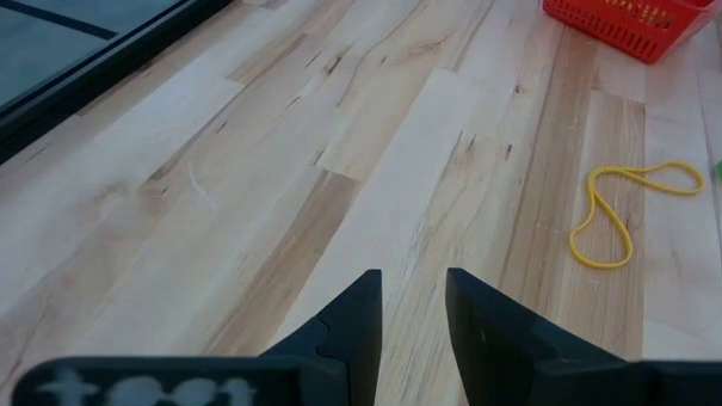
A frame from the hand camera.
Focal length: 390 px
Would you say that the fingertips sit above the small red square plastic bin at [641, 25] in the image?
no

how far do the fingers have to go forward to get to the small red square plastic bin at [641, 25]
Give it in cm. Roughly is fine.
28

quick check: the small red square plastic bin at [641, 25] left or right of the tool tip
right

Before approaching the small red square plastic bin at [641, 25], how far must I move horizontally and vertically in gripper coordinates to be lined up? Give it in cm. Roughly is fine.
right by 22, up by 10

